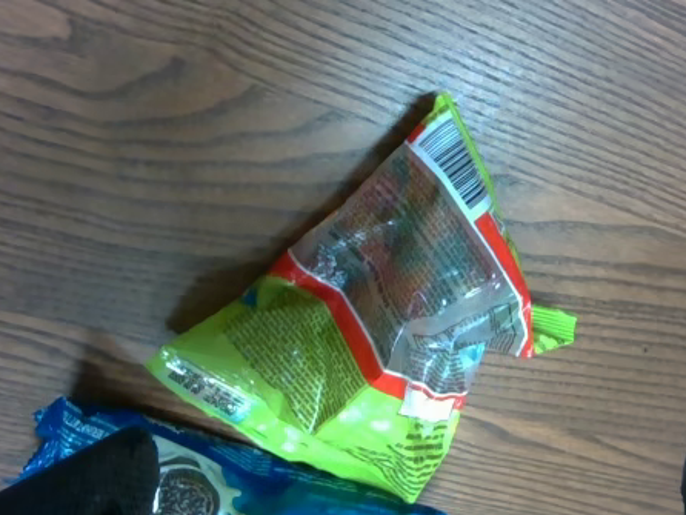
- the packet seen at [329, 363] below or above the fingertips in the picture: above
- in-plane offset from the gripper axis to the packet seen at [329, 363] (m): left 0.033, down 0.048
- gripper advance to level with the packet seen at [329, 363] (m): 0.096
